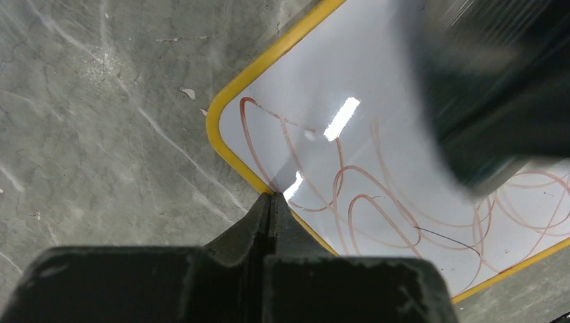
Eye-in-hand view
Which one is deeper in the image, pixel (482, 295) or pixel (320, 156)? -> pixel (482, 295)
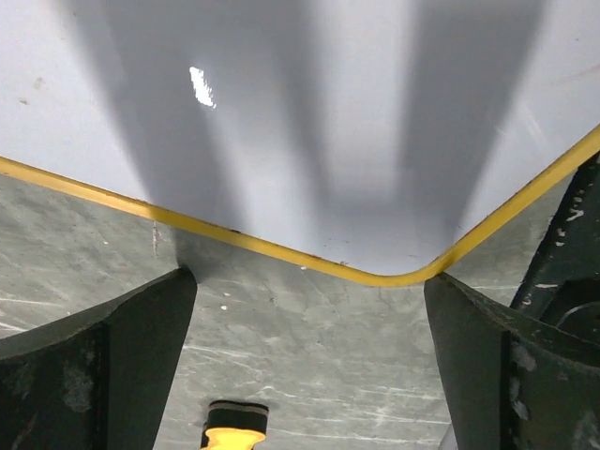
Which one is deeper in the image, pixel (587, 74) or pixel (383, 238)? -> pixel (383, 238)
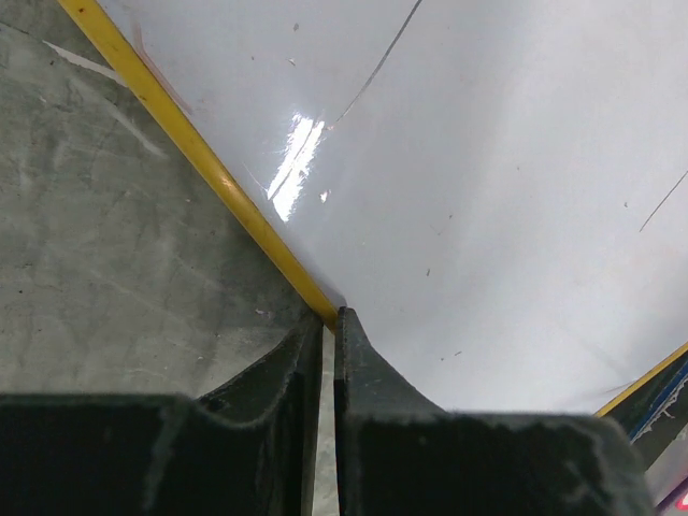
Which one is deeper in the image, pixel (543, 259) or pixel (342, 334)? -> pixel (543, 259)
